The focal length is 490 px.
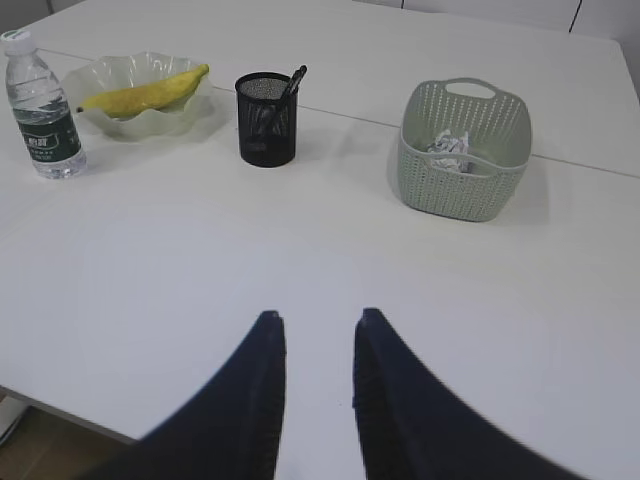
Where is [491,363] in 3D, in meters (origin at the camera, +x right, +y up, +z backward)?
(0.157, -0.132, -0.456)

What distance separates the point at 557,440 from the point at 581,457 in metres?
0.020

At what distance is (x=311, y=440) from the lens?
1.294ft

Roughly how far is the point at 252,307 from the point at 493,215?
12.51 inches

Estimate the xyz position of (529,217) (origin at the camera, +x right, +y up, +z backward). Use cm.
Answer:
(26.2, 0.4, -62.2)

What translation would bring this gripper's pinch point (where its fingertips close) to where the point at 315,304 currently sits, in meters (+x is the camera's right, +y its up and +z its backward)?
(-0.005, -0.060, -0.378)

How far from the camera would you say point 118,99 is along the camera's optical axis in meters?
0.713

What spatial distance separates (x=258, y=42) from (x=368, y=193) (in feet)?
1.748

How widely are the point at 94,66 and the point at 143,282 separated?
44.2 cm

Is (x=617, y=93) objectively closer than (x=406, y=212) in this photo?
No

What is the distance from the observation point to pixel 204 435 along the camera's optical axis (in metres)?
0.069

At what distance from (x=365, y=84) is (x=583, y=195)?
0.415 meters

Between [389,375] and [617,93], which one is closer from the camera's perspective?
[389,375]

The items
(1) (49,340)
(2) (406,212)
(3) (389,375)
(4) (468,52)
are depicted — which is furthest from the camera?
(4) (468,52)

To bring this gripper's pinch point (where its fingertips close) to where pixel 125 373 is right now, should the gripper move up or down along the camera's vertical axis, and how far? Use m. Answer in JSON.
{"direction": "down", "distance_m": 0.108}

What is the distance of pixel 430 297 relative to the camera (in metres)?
0.513

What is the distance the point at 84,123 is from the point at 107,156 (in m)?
0.081

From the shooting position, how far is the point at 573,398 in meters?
0.433

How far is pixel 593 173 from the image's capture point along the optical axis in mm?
703

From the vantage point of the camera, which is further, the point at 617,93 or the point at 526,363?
the point at 617,93

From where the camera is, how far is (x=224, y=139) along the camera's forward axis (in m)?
0.729

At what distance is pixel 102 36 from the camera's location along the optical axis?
39.30 inches

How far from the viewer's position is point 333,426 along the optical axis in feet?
1.325

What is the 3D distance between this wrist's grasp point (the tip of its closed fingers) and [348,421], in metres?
0.319

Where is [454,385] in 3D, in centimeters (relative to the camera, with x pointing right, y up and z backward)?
(11.8, -14.6, -43.7)

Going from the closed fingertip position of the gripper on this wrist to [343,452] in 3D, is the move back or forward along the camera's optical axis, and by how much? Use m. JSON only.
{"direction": "forward", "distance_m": 0.268}

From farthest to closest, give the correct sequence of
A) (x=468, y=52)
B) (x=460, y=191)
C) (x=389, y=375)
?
1. (x=468, y=52)
2. (x=460, y=191)
3. (x=389, y=375)
